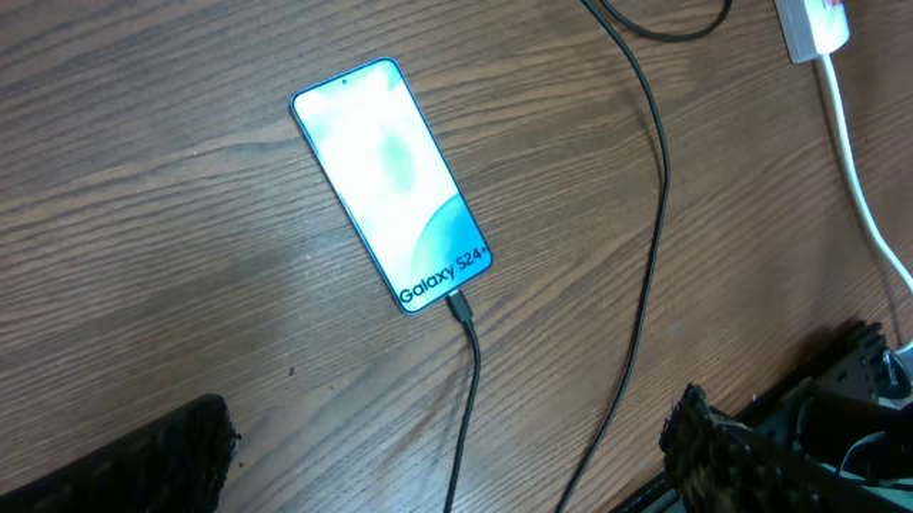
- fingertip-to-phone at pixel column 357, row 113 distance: 24.3 centimetres
